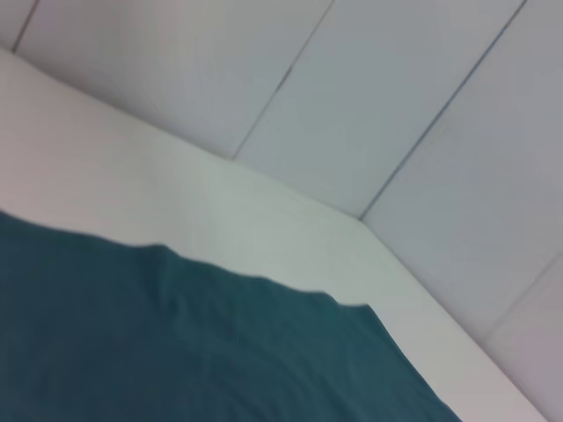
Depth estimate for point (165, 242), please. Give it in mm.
563 millimetres.
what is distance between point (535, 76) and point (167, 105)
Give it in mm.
688 millimetres.
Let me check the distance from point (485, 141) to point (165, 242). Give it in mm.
744 millimetres.
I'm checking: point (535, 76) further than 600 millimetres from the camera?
Yes.
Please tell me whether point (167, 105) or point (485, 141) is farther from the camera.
Point (485, 141).
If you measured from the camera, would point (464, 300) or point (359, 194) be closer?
Point (464, 300).
